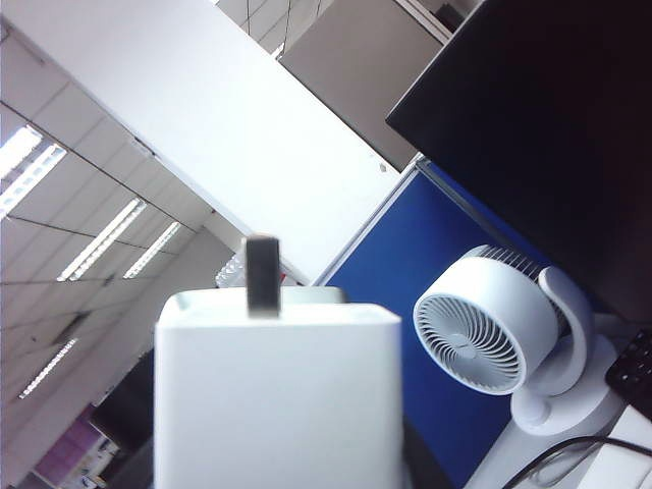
<question>What is the depth value of the white fan @ 489,326? Answer in m. Use a full sentence.</question>
<answer>From the viewpoint of this photo, the white fan @ 489,326 is 0.62 metres away.</answer>
<question>Next: depth of the spot at 350,207 minus depth of the spot at 463,419. Answer in m. Use a full sentence.</question>
<answer>The distance from the camera to the spot at 350,207 minus the distance to the spot at 463,419 comes out to 0.93 metres.</answer>
<question>Give me the depth of the spot at 277,444. Answer in m. Use a full sentence.</question>
<answer>The spot at 277,444 sits 0.08 metres from the camera.</answer>
<question>Depth check: which is nearer the camera, the spot at 45,197 or the spot at 174,89? Use a full sentence.</question>
<answer>Looking at the spot at 45,197 and the spot at 174,89, what sits nearer the lens is the spot at 174,89.</answer>
